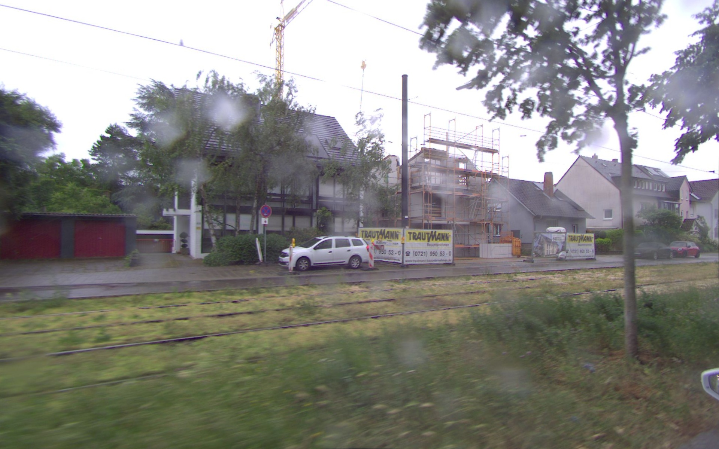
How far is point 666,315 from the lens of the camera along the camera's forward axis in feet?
16.4

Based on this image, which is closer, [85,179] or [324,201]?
[324,201]

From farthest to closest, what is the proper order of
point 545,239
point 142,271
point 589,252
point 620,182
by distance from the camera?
1. point 620,182
2. point 589,252
3. point 545,239
4. point 142,271

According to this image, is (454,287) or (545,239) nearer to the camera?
(454,287)

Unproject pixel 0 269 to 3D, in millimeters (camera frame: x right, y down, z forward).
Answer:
(-14716, 1657, 15004)

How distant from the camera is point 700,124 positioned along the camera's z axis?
7397mm

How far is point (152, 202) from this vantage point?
42.3 meters

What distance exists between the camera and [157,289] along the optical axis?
1049cm

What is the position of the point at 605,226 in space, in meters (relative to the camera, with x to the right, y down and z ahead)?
(27.52, -0.07, 41.68)

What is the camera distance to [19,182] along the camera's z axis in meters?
20.1

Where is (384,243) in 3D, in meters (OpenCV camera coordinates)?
(1.20, 0.85, 19.75)

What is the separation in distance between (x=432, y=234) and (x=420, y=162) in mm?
9985

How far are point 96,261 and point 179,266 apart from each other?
6.08 m

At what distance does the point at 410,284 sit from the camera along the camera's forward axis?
36.9ft

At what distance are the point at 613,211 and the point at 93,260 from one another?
5119 cm

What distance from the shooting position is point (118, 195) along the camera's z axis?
144ft

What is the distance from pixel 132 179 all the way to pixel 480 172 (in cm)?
3878

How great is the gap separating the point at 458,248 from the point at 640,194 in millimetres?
31385

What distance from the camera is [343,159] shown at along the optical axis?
21624mm

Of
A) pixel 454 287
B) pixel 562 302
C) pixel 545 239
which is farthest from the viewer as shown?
pixel 545 239

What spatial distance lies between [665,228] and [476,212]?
80.3ft

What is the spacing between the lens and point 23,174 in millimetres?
20189

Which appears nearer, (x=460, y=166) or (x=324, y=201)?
(x=324, y=201)
